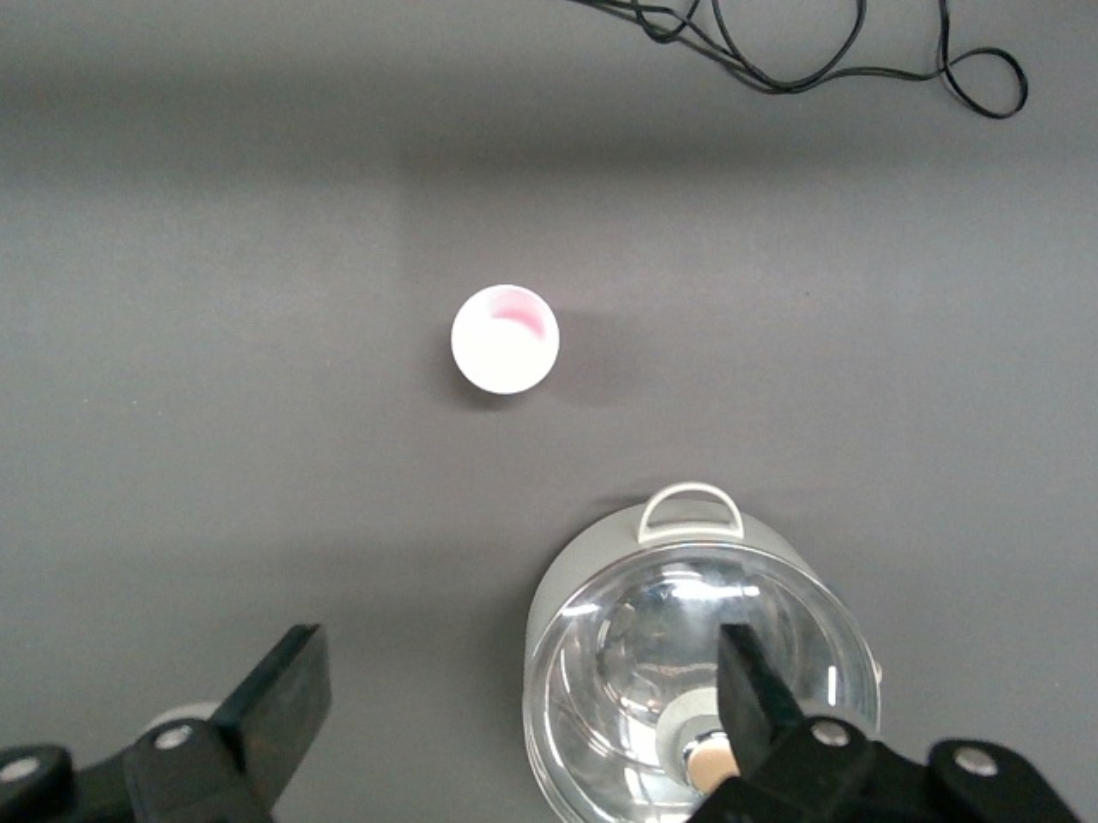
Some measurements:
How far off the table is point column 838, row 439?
About 0.0 centimeters.
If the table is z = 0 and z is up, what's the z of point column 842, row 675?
About 10.8 centimeters.
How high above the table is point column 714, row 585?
About 4.5 centimeters.
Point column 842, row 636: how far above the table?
About 12.2 centimeters.
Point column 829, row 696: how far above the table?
About 9.2 centimeters.
